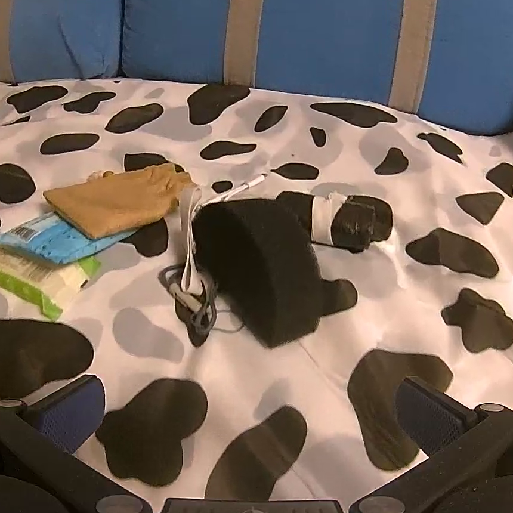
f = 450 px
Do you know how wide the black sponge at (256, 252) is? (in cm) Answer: About 7.4 cm
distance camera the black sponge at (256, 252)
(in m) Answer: About 0.281 m
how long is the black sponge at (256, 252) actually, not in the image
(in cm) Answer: About 10.8 cm
